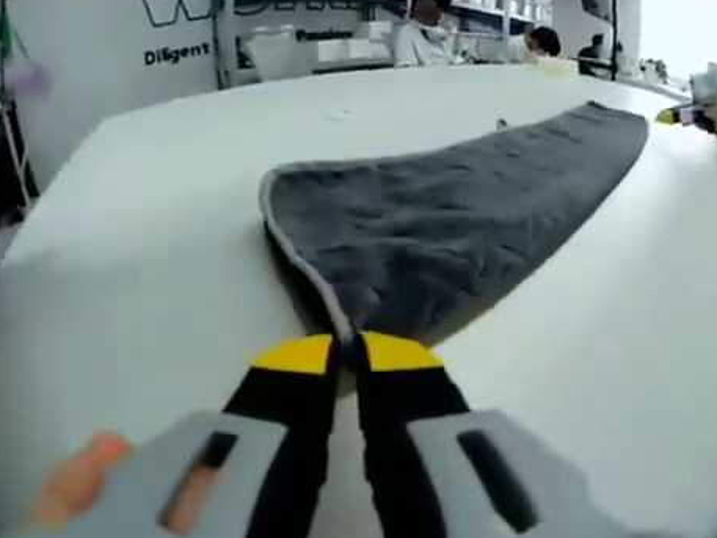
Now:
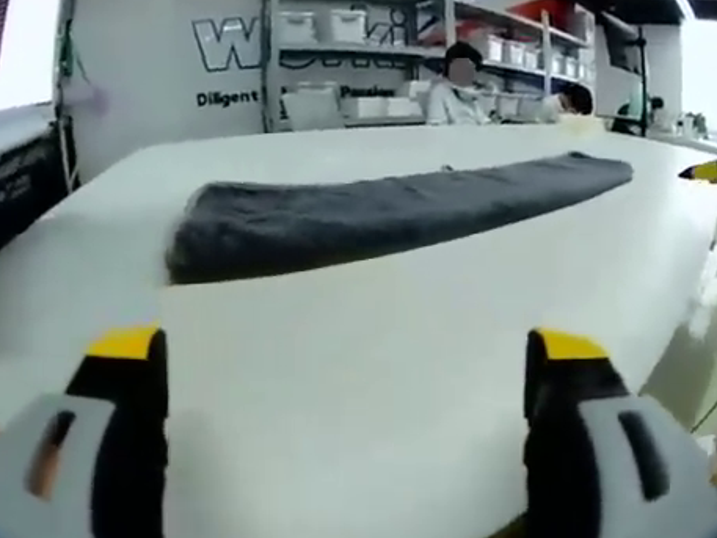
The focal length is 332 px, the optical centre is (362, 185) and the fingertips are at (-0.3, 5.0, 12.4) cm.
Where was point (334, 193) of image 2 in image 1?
[448, 168]
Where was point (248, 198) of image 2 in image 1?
[341, 186]
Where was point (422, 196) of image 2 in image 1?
[532, 164]
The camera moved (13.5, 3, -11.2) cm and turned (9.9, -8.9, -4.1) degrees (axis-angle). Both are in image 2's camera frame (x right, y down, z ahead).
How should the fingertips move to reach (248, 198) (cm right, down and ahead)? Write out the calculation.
Same point in image 1: (341, 186)
Lens distortion: small
Corrected for the turn = (341, 186) rotated by (-9.9, 8.9, 4.1) degrees = (391, 244)
Shift in x = 391 − 248 = 143 px
Pixels from centre = 391 − 362 = 29 px
Depth = (focal length × move right − pixels from centre × move ahead) ÷ shift = (332 × 13.5 − 29 × (-11.2)) ÷ 143 = (4482 − (-324.8)) ÷ 143 = 4806.8 ÷ 143 = 33.6 cm
Right of the camera ≈ -12.1 cm
Down from the camera ≈ 1.4 cm
From the fingertips = (right, down, depth) − fingertips = (-12.1, 1.4, 33.6) − (-0.3, 5.0, 12.4) = (-11.8, -3.6, 21.2) cm
If I closed now, would that point be between the fingertips? no
